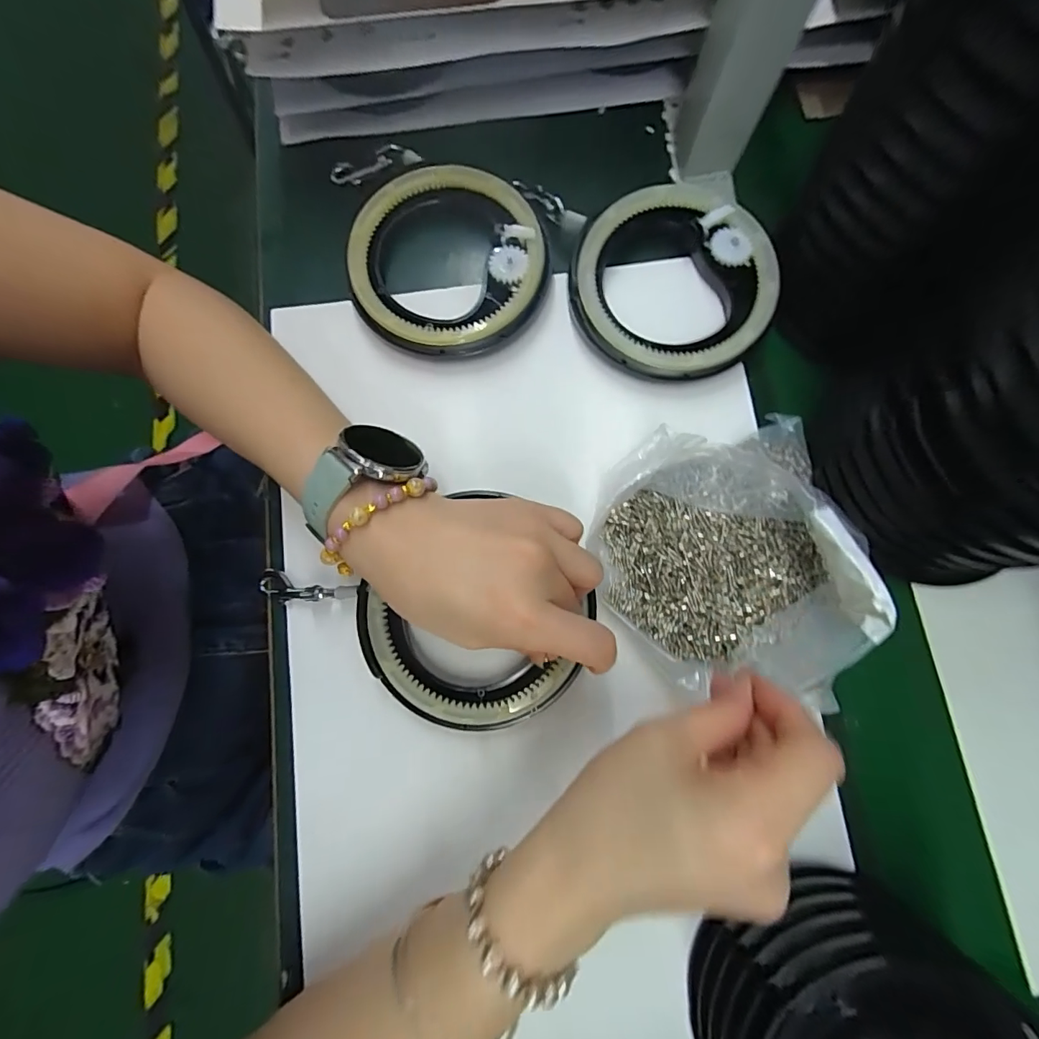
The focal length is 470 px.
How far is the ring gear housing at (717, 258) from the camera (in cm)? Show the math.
Edges: (568, 281), (780, 281)
Actual span ≈ 13.5 cm
Apparent span = 780 − 568 = 212 px
Distance from the camera = focal length × actual span ÷ apparent span = 470 × 13.5 ÷ 212 = 29.9 cm
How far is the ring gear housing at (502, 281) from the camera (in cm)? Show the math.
Edges: (346, 261), (551, 261)
Actual span ≈ 13.3 cm
Apparent span = 551 − 346 = 205 px
Distance from the camera = focal length × actual span ÷ apparent span = 470 × 13.3 ÷ 205 = 30.5 cm
